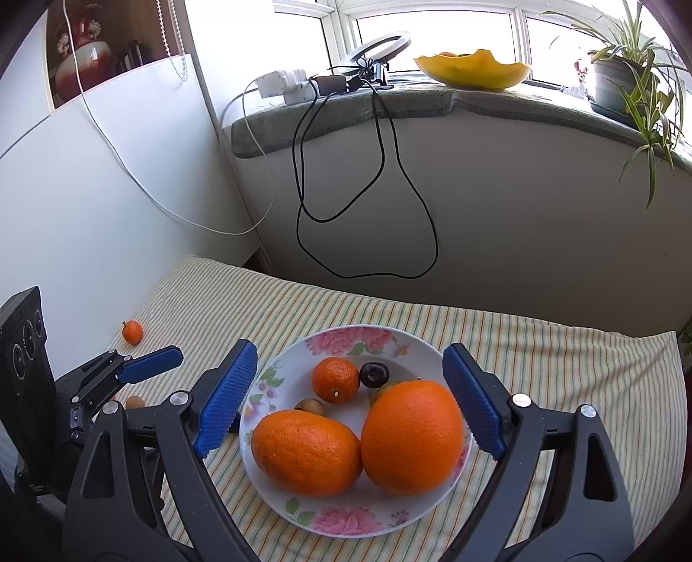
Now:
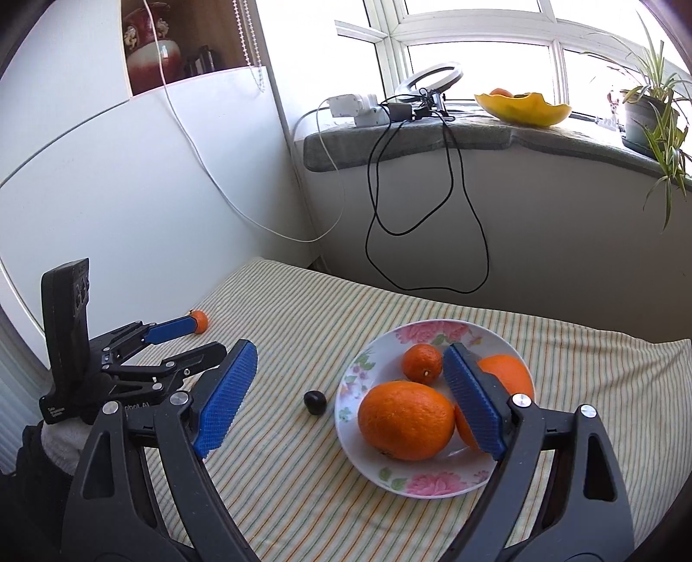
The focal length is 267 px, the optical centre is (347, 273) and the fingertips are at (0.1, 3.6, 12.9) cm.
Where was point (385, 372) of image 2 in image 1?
[296, 389]
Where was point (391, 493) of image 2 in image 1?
[300, 528]
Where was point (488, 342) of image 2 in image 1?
[417, 351]
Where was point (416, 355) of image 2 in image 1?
[323, 373]
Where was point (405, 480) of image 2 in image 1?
[313, 514]
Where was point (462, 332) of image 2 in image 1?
[384, 339]
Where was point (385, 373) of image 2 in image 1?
[296, 390]
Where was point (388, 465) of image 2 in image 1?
[295, 496]
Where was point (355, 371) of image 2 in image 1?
[261, 389]
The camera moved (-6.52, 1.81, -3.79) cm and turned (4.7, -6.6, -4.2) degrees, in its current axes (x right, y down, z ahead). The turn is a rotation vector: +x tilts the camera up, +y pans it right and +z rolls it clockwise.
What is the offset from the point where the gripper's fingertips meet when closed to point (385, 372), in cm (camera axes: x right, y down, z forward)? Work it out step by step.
Same point in image 1: (296, 389)
Lens distortion: too large to triangulate
Estimated depth: about 24.7 cm
Right of the camera: about 3.7 cm
Down from the camera: about 9.7 cm
From the fingertips = (right, down, depth) - fingertips = (3.7, 9.7, 24.7) - (0.1, 3.6, 12.9) = (3.6, 6.1, 11.8) cm
If I closed now, would that point be between the fingertips? no
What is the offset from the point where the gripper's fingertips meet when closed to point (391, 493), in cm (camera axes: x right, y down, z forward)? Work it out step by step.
Same point in image 1: (300, 528)
Lens distortion: too large to triangulate
Estimated depth: about 16.0 cm
Right of the camera: about 3.6 cm
Down from the camera: about 18.0 cm
From the fingertips = (right, down, depth) - fingertips = (3.6, 18.0, 16.0) - (0.1, 3.6, 12.9) = (3.5, 14.4, 3.1) cm
If I closed now, would that point be between the fingertips? no
